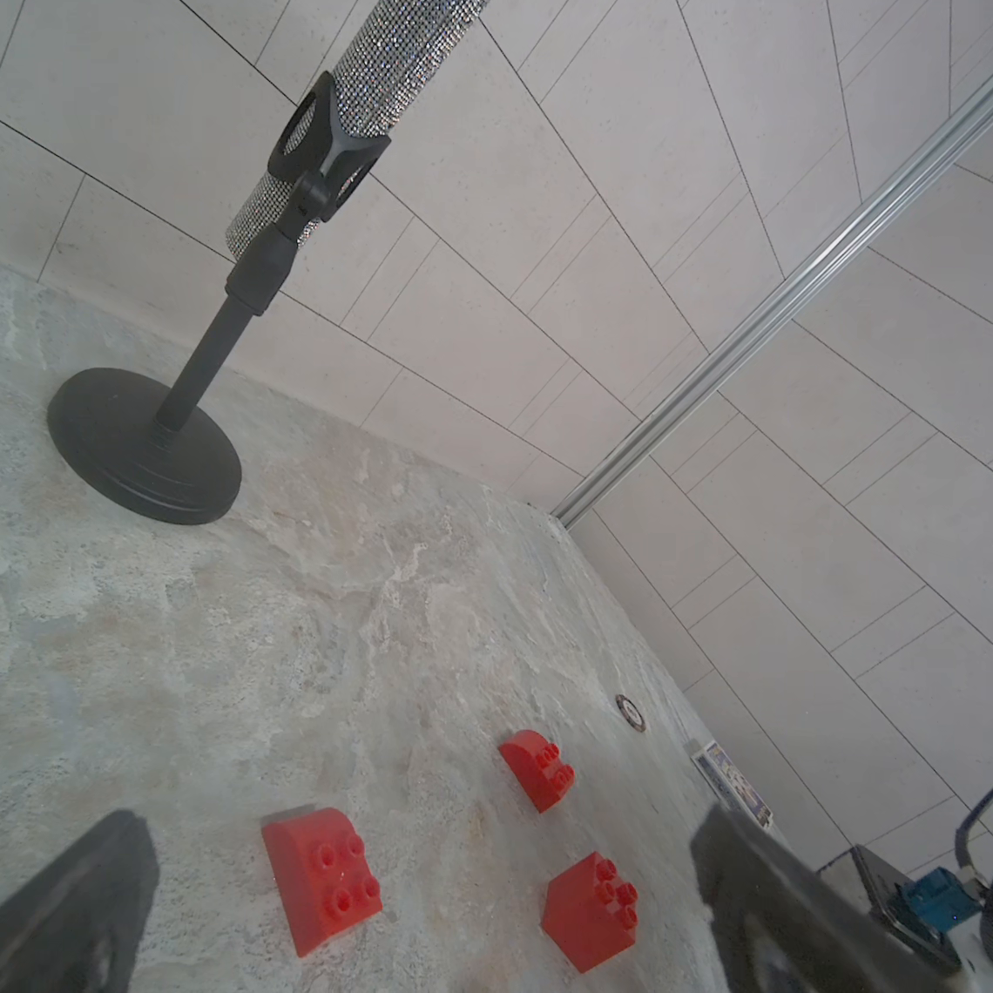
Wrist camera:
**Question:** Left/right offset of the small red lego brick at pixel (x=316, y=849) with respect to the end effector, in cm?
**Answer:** 4.4 centimeters to the left

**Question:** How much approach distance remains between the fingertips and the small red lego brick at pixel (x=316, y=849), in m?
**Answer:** 0.079 meters

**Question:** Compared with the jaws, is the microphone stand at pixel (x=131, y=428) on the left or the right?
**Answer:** left

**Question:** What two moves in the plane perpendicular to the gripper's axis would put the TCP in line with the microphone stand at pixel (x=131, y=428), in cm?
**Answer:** 16.5 centimeters to the left and 2.7 centimeters down

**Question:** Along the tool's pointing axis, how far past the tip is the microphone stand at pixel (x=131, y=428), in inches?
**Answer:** 9.4 inches

